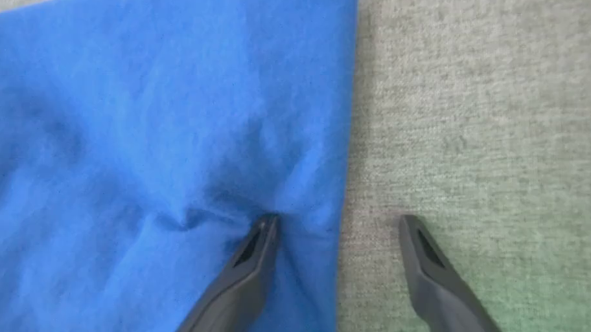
- distance camera to point <506, 154>: 81 millimeters
- camera-nearest of point <437, 321> and point <405, 99>: Point <437, 321>
- point <479, 24> camera range: 88 millimeters
- point <346, 259> distance to camera: 95 millimeters
- 3D dist point <437, 321> to point <479, 24>: 84 millimeters
- point <531, 79> distance from viewpoint: 80 millimeters
- camera-to-point <490, 48> distance: 86 millimeters
